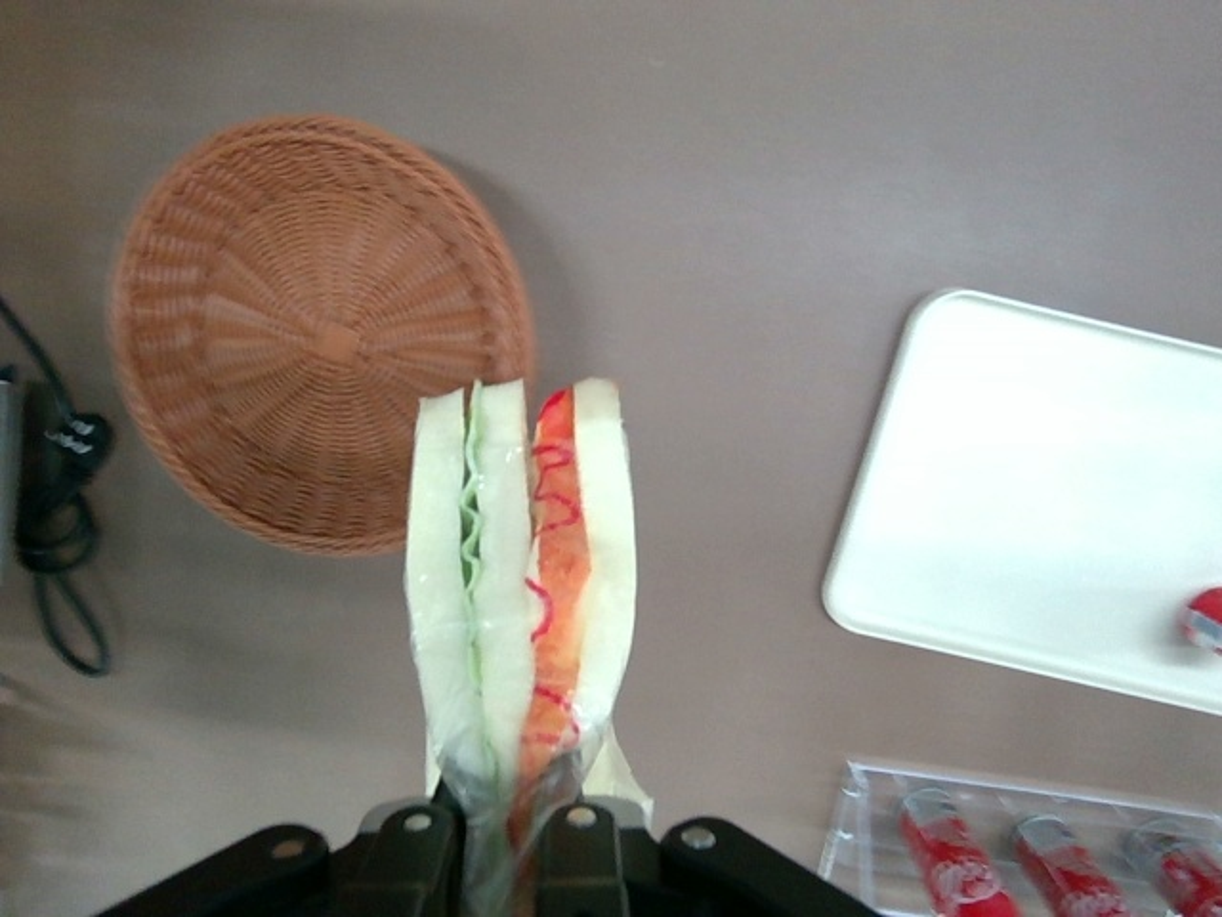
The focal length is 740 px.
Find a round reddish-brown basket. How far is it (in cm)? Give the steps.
Position in the image: (312, 277)
Opposite edges: (186, 488), (434, 160)
Apparent size = √((434 − 186)² + (488 − 160)²) = 411 px
True size ≈ 28.8 cm
Depth = focal length × true size ÷ apparent size = 740 × 28.8 ÷ 411 = 51.9 cm
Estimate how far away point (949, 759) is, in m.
0.60
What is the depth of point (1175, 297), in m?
0.51
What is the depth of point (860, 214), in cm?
50.7
